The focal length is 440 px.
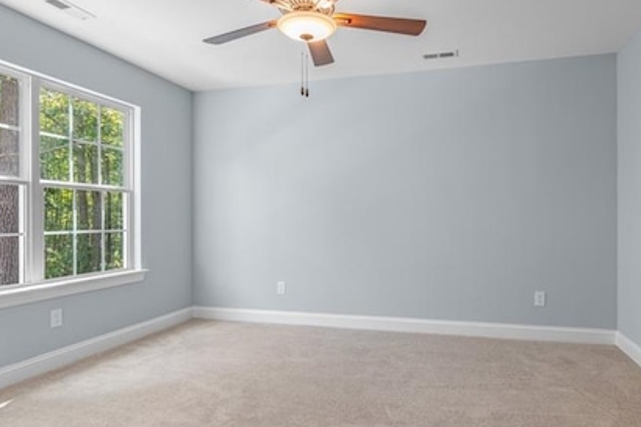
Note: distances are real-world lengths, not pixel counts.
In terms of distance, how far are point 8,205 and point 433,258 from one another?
11.7ft

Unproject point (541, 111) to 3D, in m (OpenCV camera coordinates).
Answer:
(2.08, -0.95, 4.02)

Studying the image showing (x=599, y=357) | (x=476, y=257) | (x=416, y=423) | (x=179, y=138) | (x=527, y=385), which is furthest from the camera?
(x=179, y=138)

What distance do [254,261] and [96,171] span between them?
179cm

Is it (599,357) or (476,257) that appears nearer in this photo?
(599,357)

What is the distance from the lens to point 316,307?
4.74 m

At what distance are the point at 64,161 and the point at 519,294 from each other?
13.7 feet

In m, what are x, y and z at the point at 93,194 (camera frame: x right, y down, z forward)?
(-2.00, -0.16, 4.08)

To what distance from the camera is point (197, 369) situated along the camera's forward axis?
3393 millimetres

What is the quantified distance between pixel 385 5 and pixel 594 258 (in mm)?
2889

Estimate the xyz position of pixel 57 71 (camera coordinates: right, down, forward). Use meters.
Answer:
(-2.03, -1.10, 3.63)

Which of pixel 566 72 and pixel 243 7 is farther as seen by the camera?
pixel 566 72

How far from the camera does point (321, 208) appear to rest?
4757 mm

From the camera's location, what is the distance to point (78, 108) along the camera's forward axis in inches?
157

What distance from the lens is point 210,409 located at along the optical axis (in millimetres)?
2686

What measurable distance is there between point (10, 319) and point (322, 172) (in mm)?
2923

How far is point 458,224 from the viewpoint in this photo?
14.0ft

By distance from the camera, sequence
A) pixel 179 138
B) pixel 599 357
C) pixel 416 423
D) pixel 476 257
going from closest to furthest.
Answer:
pixel 416 423, pixel 599 357, pixel 476 257, pixel 179 138

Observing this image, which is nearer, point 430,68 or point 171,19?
point 171,19

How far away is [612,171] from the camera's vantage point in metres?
3.83

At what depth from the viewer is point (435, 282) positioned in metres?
4.33

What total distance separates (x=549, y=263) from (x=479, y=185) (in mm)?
984

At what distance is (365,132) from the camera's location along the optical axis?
15.1 feet
